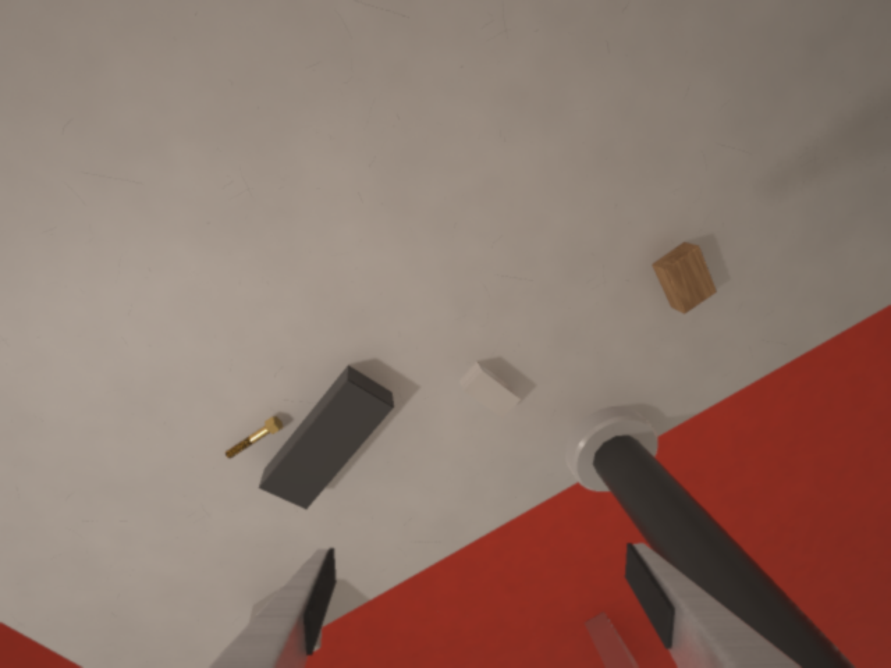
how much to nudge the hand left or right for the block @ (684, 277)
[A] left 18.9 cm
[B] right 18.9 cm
B
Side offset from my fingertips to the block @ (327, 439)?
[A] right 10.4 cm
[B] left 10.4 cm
B
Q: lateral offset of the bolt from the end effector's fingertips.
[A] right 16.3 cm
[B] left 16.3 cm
B
